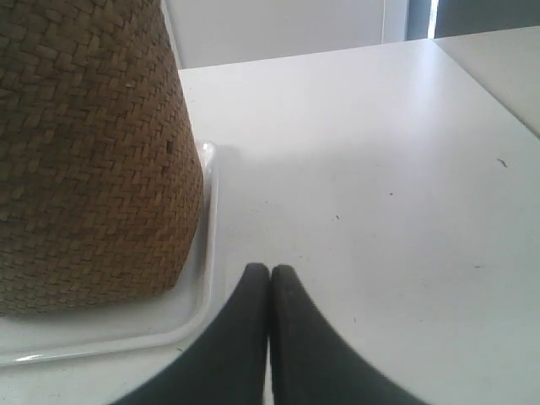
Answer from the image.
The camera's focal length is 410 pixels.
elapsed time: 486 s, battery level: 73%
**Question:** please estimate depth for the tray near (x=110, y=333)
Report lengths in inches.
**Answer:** 11.8 inches

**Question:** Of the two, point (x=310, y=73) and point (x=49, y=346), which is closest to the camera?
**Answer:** point (x=49, y=346)

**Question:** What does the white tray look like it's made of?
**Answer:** Probably plastic

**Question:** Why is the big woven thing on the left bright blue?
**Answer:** It's brown, not blue.

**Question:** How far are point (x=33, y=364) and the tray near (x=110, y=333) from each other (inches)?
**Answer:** 2.1 inches

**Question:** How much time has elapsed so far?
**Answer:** The elapsed time is 486 seconds.

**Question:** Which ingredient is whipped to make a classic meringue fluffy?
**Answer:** Egg whites

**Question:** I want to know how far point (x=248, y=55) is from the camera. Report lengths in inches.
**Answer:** 46.2 inches

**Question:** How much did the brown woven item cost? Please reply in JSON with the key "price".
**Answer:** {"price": "can't tell from the photo"}

